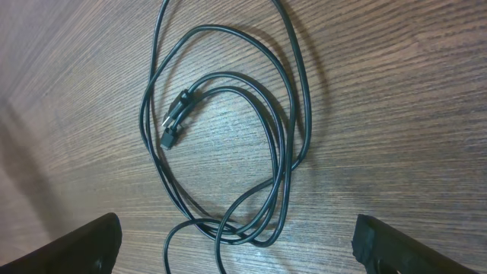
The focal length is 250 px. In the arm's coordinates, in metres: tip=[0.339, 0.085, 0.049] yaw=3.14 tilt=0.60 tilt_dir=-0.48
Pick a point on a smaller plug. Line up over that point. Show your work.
Smaller plug: at (170, 135)
Spot straight below the gripper: (291, 183)
Gap right in the picture ≈ -0.099 m
Gap up in the picture ≈ 0.018 m
Picture right, in the arm's axes = (cos(yaw), sin(yaw)) = (cos(3.14), sin(3.14)) = (-1.000, 0.002)
Picture up, in the arm's axes = (-sin(yaw), cos(yaw)) = (-0.002, -1.000)
Move = gap right · picture right + gap up · picture up = -0.099 · (-1.000, 0.002) + 0.018 · (-0.002, -1.000) = (0.099, -0.018) m
Target = tip + move = (0.339, 0.085) + (0.099, -0.018) = (0.438, 0.067) m
Distance to move = √(0.099² + (-0.018)²) = 0.101 m
Already lined up (within 0.02 m)? 0.101 ≥ 0.02, so no
